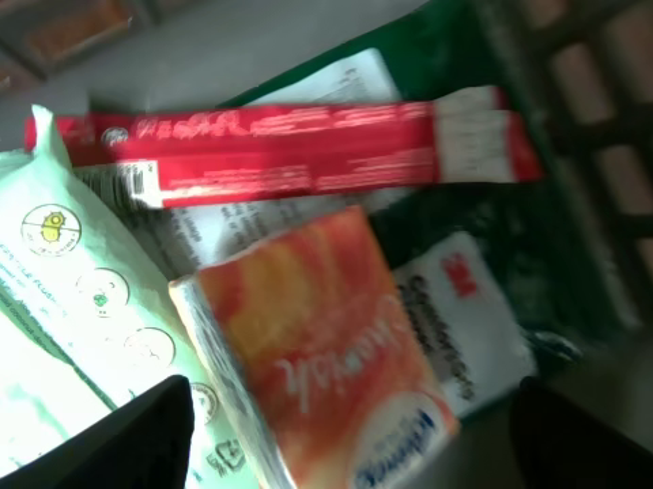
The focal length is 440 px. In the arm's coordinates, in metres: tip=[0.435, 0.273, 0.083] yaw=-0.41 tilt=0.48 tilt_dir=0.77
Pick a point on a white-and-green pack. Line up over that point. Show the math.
White-and-green pack: at (33, 299)
Going straight down, the gripper lands at: (337, 387)
Gap right in the image ~ -0.074 m
Gap up in the image ~ 0.018 m
Image right, in the arm's axes = (cos(yaw), sin(yaw)) = (cos(-0.41), sin(-0.41)) = (0.917, -0.399)
Image up, in the arm's axes = (-sin(yaw), cos(yaw)) = (0.399, 0.917)
Move = gap right * image right + gap up * image up = -0.074 * (0.917, -0.399) + 0.018 * (0.399, 0.917) = (-0.061, 0.046) m
New position = tip + move = (0.435, 0.273) + (-0.061, 0.046) = (0.374, 0.319) m
Distance to move = sqrt((-0.061)**2 + 0.046**2) = 0.076 m
Lined up before the move (within 0.02 m)? 0.076 >= 0.02, so no
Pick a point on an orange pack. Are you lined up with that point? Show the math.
Orange pack: at (317, 338)
Going straight down, the gripper lands at: (337, 387)
Gap right in the image ~ -0.005 m
Gap up in the image ~ 0.011 m
Image right, in the arm's axes = (cos(yaw), sin(yaw)) = (cos(-0.41), sin(-0.41)) = (0.917, -0.399)
Image up, in the arm's axes = (-sin(yaw), cos(yaw)) = (0.399, 0.917)
Move = gap right * image right + gap up * image up = -0.005 * (0.917, -0.399) + 0.011 * (0.399, 0.917) = (0.000, 0.012) m
New position = tip + move = (0.435, 0.273) + (0.000, 0.012) = (0.435, 0.285) m
Distance to move = sqrt(0.000**2 + 0.012**2) = 0.012 m
Lined up (within 0.02 m)? 0.012 < 0.02, so yes
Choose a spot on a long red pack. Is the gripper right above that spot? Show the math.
Long red pack: at (291, 143)
Going straight down, the gripper lands at: (337, 387)
Gap right in the image ~ -0.010 m
Gap up in the image ~ 0.062 m
Image right, in the arm's axes = (cos(yaw), sin(yaw)) = (cos(-0.41), sin(-0.41)) = (0.917, -0.399)
Image up, in the arm's axes = (-sin(yaw), cos(yaw)) = (0.399, 0.917)
Move = gap right * image right + gap up * image up = -0.010 * (0.917, -0.399) + 0.062 * (0.399, 0.917) = (0.016, 0.061) m
New position = tip + move = (0.435, 0.273) + (0.016, 0.061) = (0.451, 0.334) m
Distance to move = sqrt(0.016**2 + 0.061**2) = 0.063 m
Lined up (within 0.02 m)? 0.063 >= 0.02, so no
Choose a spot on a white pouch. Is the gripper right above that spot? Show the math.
White pouch: at (114, 292)
Going straight down, the gripper lands at: (337, 387)
Gap right in the image ~ -0.054 m
Gap up in the image ~ 0.020 m
Image right, in the arm's axes = (cos(yaw), sin(yaw)) = (cos(-0.41), sin(-0.41)) = (0.917, -0.399)
Image up, in the arm's axes = (-sin(yaw), cos(yaw)) = (0.399, 0.917)
Move = gap right * image right + gap up * image up = -0.054 * (0.917, -0.399) + 0.020 * (0.399, 0.917) = (-0.042, 0.040) m
New position = tip + move = (0.435, 0.273) + (-0.042, 0.040) = (0.393, 0.313) m
Distance to move = sqrt((-0.042)**2 + 0.040**2) = 0.058 m
Lined up (within 0.02 m)? 0.058 >= 0.02, so no
